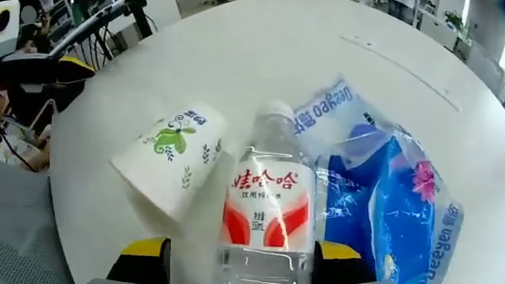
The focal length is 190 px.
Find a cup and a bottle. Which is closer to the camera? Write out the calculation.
Cup: pixel (168, 163), depth ≈ 11.3 cm
Bottle: pixel (265, 243), depth ≈ 8.1 cm
Compare the depths: 8.1 < 11.3
Answer: bottle
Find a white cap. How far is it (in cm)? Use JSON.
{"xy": [273, 108], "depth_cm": 14.2}
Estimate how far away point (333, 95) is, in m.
0.17
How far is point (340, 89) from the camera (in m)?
0.17
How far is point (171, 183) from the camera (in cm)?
11.1
